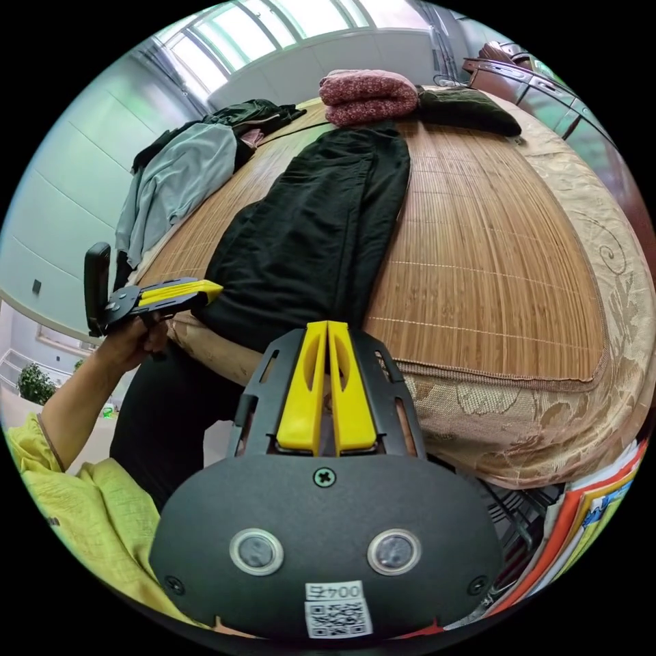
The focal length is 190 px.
Which lies at a shorter distance from the camera: the black pants at (314, 232) or the bamboo mat at (492, 273)? Reply in plain English. Of the black pants at (314, 232) and the bamboo mat at (492, 273), the one in front from the camera's view is the bamboo mat.
Distance of the black pants at (314, 232) relative to the bamboo mat at (492, 273)? Reply in plain English. The segment joining the bamboo mat at (492, 273) and the black pants at (314, 232) has a length of 217 millimetres.
Length of the straight line joining the point at (249, 480) and the point at (305, 303)? Reply in plain English. A string stretched from the point at (249, 480) to the point at (305, 303) would measure 177 millimetres.
Less than 340 millimetres from the camera: is that where the point at (240, 263) is? Write 1 for yes and 0 for no. 1
